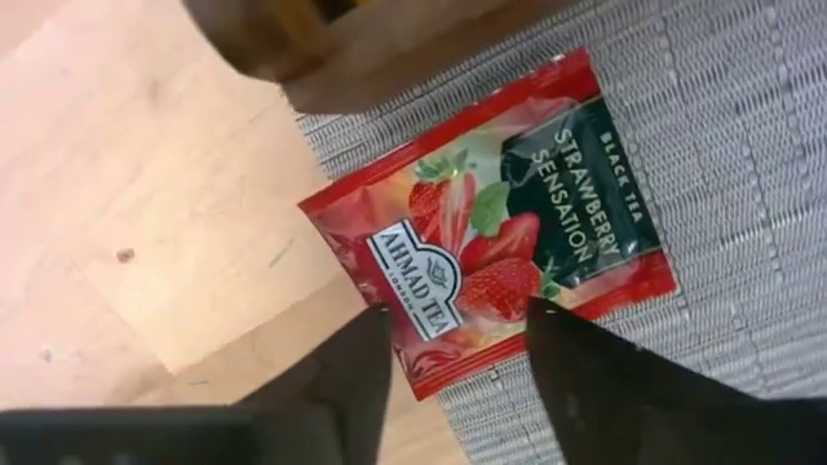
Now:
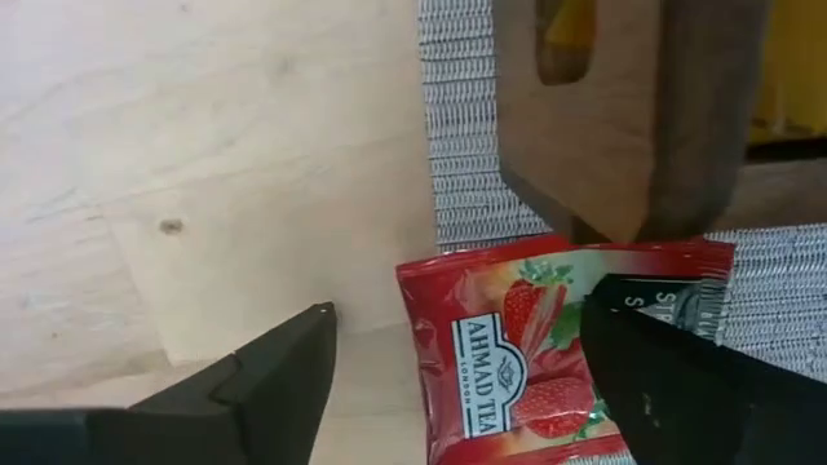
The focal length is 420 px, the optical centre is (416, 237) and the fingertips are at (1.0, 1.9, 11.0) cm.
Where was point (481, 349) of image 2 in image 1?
[403, 257]
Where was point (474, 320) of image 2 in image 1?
[386, 232]
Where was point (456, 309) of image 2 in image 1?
[366, 227]
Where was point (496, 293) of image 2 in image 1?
[399, 201]
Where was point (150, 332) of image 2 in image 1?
[145, 351]
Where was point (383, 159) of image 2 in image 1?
[263, 132]
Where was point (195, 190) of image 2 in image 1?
[131, 217]
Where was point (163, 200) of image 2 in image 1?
[111, 235]
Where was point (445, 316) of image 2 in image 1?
[358, 237]
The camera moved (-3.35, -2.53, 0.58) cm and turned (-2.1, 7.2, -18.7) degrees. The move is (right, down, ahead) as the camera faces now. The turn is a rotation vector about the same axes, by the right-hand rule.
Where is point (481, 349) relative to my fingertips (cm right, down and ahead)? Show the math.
Same point in image 1: (403, 257)
Lens distortion: small
Corrected for the turn = (403, 257) rotated by (2.1, -7.2, 18.7) degrees = (347, 228)
Parallax in x = 347 - 481 = -134 px
Pixels from centre = 347 - 416 = -69 px
Depth = (focal length · move right - pixels from centre · move ahead) / parallax = (420 · (-3.35) - (-69) · 0.58) / (-134) = (-1407 - (-40.02)) / (-134) = -1366.98 / (-134) = 10.2 cm
Right of the camera = (x - centre x) · depth / focal length = (481 - 416) · 10.2 / 420 = 1.6 cm
Down from the camera = (y - centre y) · depth / focal length = (349 - 237) · 10.2 / 420 = 2.7 cm
From the fingertips = (right, down, depth) - fingertips = (1.6, 2.7, 10.2) - (1.0, 1.9, 11.0) = (0.6, 0.8, -0.8) cm
Between the fingers? yes
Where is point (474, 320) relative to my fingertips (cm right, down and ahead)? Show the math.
Same point in image 1: (386, 232)
Lens distortion: small
Corrected for the turn = (386, 232) rotated by (2.1, -7.2, 18.7) degrees = (339, 198)
Parallax in x = 339 - 474 = -135 px
Pixels from centre = 339 - 416 = -77 px
Depth = (focal length · move right - pixels from centre · move ahead) / parallax = (420 · (-3.35) - (-77) · 0.58) / (-135) = (-1407 - (-44.66)) / (-135) = -1362.34 / (-135) = 10.1 cm
Right of the camera = (x - centre x) · depth / focal length = (474 - 416) · 10.1 / 420 = 1.4 cm
Down from the camera = (y - centre y) · depth / focal length = (320 - 237) · 10.1 / 420 = 2.0 cm
From the fingertips = (right, down, depth) - fingertips = (1.4, 2.0, 10.1) - (1.0, 1.9, 11.0) = (0.4, 0.1, -0.9) cm
Between the fingers? yes
